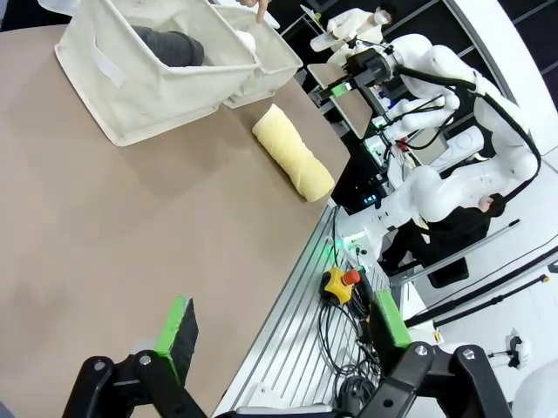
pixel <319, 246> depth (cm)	93
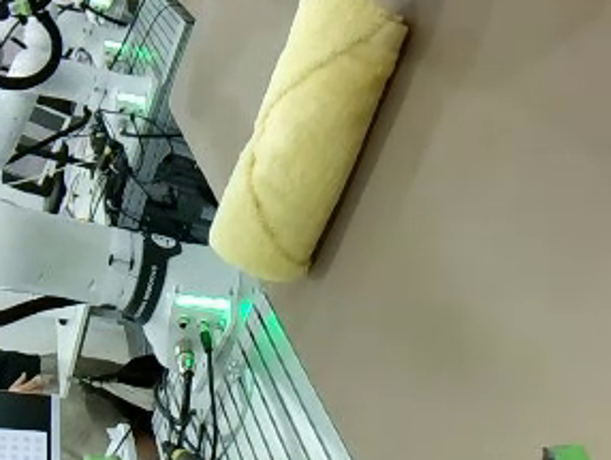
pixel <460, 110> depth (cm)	46
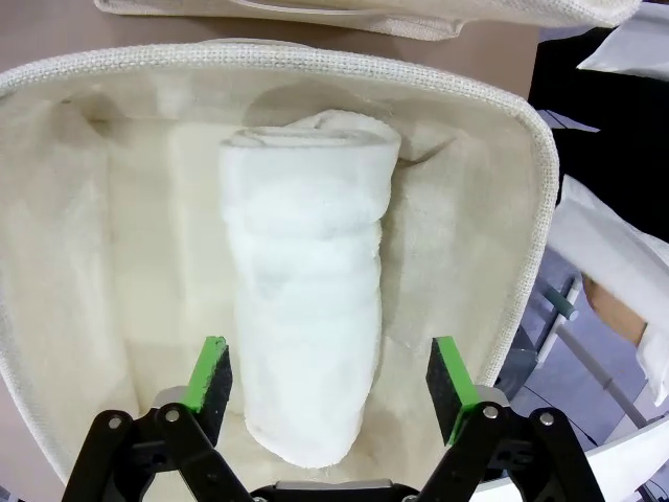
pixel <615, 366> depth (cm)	160
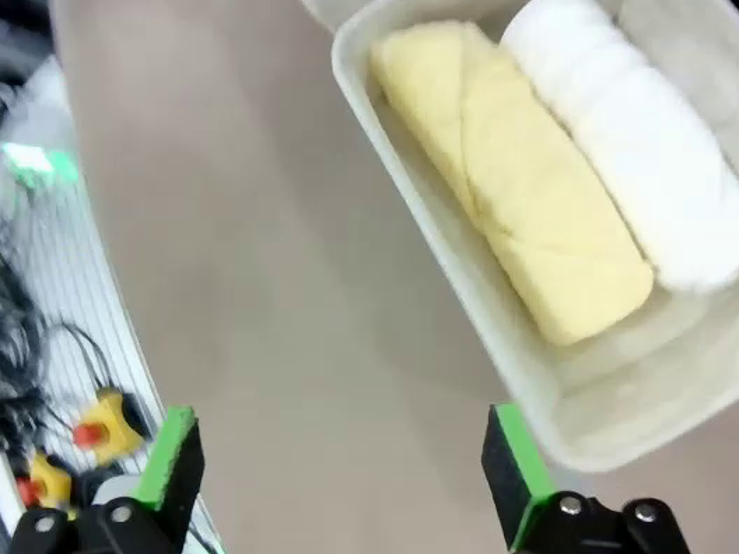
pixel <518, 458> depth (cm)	11
